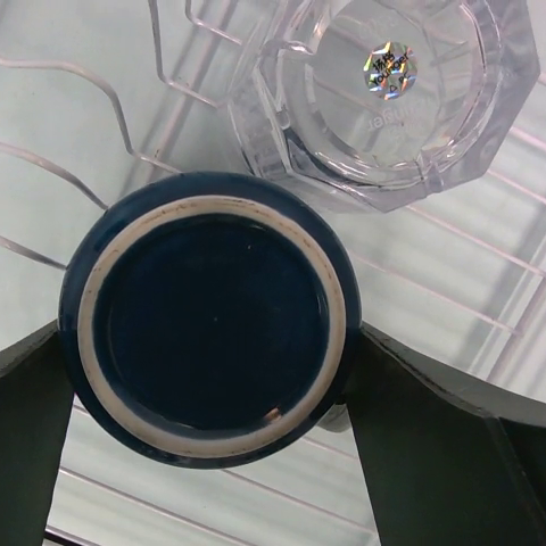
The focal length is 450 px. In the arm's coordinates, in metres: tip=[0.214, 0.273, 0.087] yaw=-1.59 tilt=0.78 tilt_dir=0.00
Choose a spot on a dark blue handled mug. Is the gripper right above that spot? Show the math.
Dark blue handled mug: pixel (209, 306)
Going straight down, the gripper lands at: (209, 326)
Gap right in the picture ≈ 0.001 m
Gap up in the picture ≈ 0.012 m
Picture right, in the arm's axes = (cos(yaw), sin(yaw)) = (cos(-1.59), sin(-1.59)) = (-0.019, -1.000)
Picture up, in the arm's axes = (-sin(yaw), cos(yaw)) = (1.000, -0.019)
Move = gap right × picture right + gap up × picture up = 0.001 × (-0.019, -1.000) + 0.012 × (1.000, -0.019) = (0.012, -0.001) m
New position = tip + move = (0.214, 0.273) + (0.012, -0.001) = (0.226, 0.272) m
Length of the move = √(0.012² + (-0.001)²) = 0.012 m
Lined up (within 0.02 m)? 0.012 < 0.02, so yes
